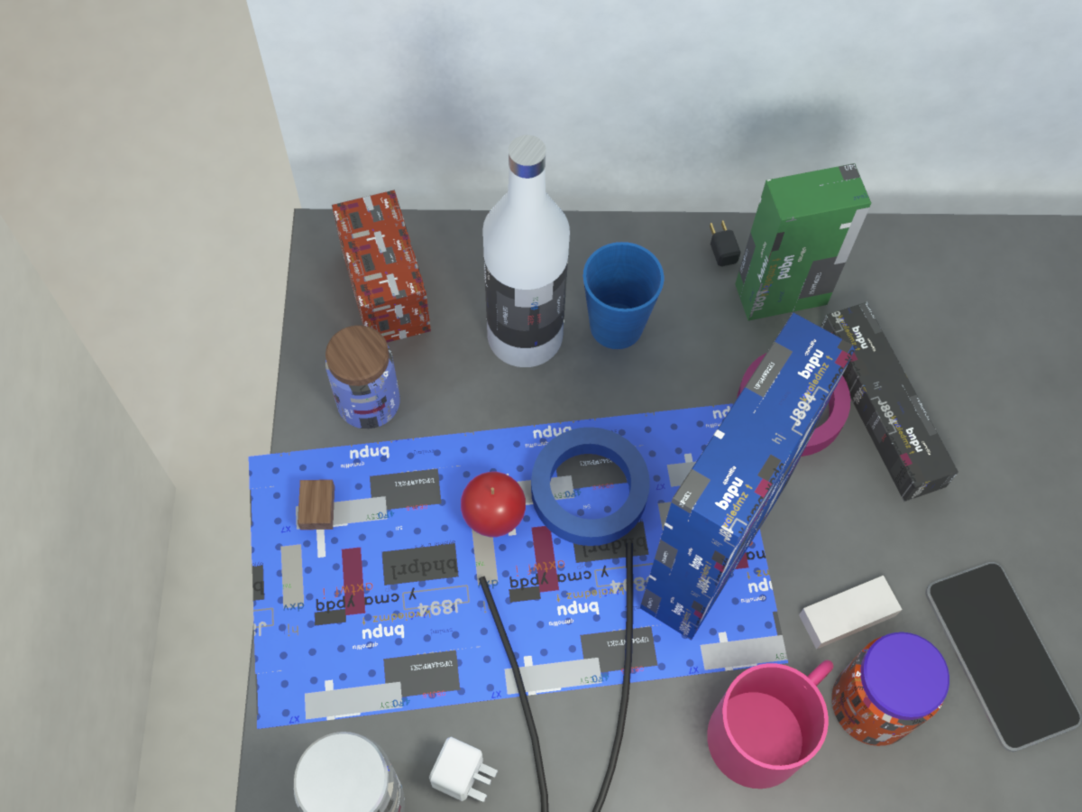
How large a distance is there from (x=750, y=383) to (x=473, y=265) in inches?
17.55

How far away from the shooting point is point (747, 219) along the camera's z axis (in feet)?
4.42

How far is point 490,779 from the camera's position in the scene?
109.6 centimetres

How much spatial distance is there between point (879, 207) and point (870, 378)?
31.0 cm

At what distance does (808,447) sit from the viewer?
1212 millimetres

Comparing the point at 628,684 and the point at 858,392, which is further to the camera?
the point at 858,392

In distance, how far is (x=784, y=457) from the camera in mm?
930

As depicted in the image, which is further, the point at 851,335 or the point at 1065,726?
the point at 851,335

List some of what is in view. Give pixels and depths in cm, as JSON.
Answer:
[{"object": "block", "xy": [316, 504], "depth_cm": 118.1}, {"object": "phone", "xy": [1003, 657], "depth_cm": 114.1}]

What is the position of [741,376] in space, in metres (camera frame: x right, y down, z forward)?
(0.199, -0.029, 1.268)

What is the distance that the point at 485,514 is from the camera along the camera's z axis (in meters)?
1.15

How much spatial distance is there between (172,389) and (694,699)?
4.302 ft

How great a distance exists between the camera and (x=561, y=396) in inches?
49.41

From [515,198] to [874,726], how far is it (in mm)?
528

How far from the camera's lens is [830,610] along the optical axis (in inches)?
45.05

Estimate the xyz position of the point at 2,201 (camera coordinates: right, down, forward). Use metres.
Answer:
(-0.976, -0.370, 2.317)

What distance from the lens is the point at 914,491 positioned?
3.907 feet
